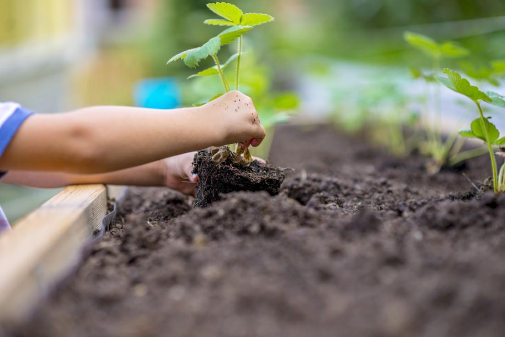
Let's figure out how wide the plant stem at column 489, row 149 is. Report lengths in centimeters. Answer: approx. 0.5 centimeters
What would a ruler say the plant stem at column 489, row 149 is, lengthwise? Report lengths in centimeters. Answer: approx. 10.4 centimeters
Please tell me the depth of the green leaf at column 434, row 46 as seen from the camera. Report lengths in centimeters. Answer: approx. 99.6 centimeters
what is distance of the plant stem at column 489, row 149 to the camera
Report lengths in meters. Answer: approx. 0.811 meters
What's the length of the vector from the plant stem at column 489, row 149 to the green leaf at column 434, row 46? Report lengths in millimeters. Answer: approx. 237 millimeters
